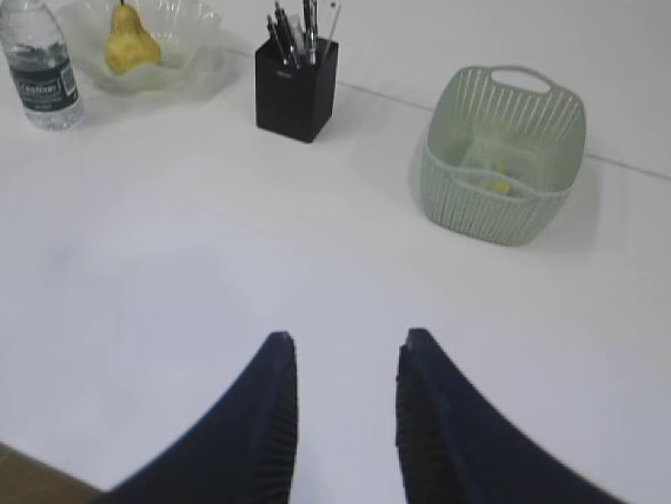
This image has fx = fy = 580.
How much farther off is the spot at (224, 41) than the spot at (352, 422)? 358 mm
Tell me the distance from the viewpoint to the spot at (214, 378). 481 mm
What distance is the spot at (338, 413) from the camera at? 469 mm
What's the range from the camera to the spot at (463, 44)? 865 mm
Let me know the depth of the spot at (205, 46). 778 mm
